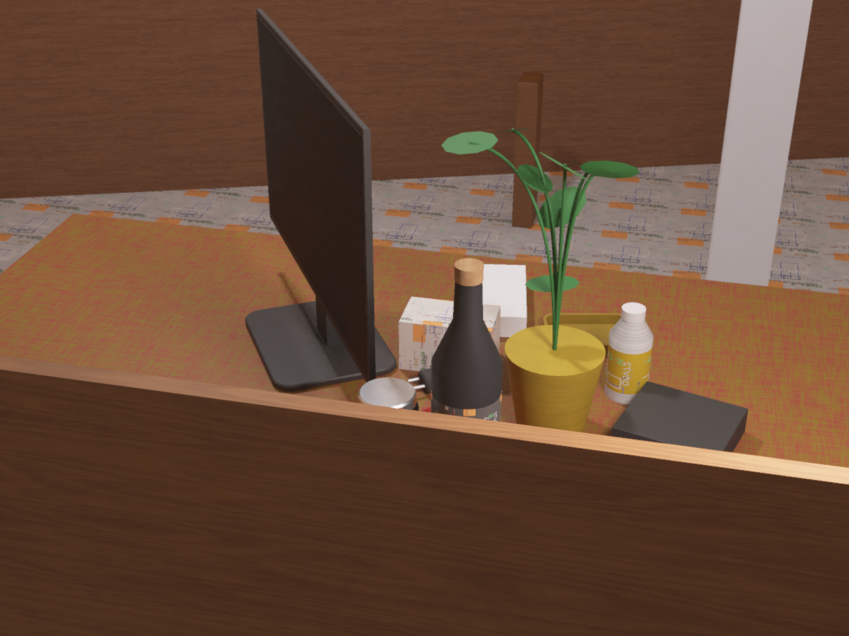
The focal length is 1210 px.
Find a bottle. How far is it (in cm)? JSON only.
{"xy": [628, 355], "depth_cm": 151.8}
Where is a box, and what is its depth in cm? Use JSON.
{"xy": [681, 419], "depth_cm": 145.9}
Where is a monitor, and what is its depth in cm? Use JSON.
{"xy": [317, 225], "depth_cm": 155.3}
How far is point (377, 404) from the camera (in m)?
1.303
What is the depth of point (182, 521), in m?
1.011
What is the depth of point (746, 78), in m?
2.611
